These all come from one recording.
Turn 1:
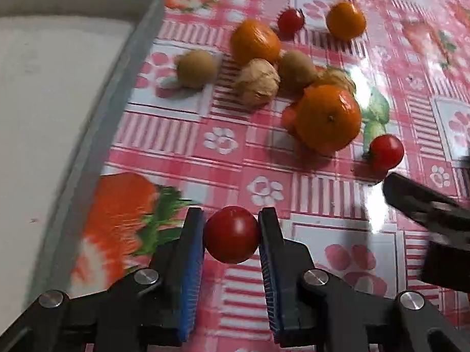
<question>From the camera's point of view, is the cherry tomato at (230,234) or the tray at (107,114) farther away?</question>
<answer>The tray is further away.</answer>
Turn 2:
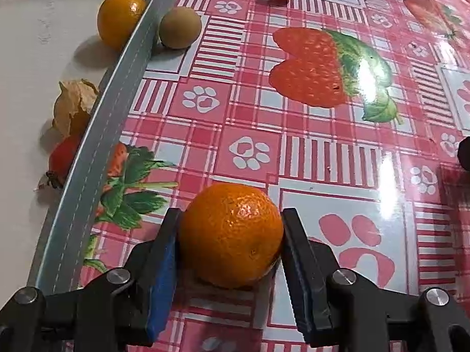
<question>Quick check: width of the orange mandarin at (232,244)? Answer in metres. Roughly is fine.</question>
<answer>Around 0.03 m, I'd say.</answer>
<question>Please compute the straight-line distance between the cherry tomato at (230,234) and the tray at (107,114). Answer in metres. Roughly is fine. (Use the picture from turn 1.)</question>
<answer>They're about 0.09 m apart.</answer>
